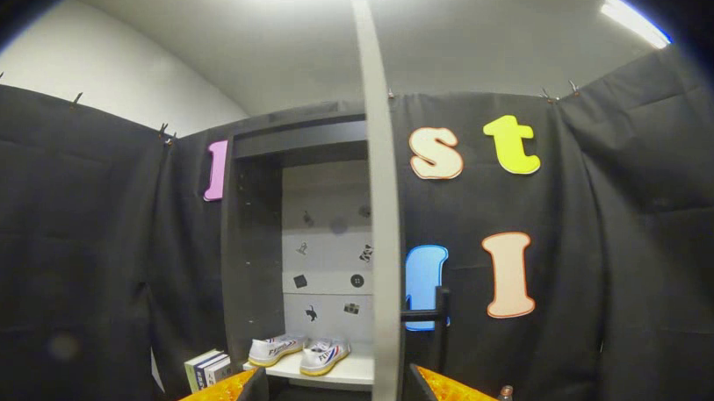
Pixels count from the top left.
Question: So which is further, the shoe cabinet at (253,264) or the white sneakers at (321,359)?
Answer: shoe cabinet

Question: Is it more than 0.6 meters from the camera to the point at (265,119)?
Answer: yes

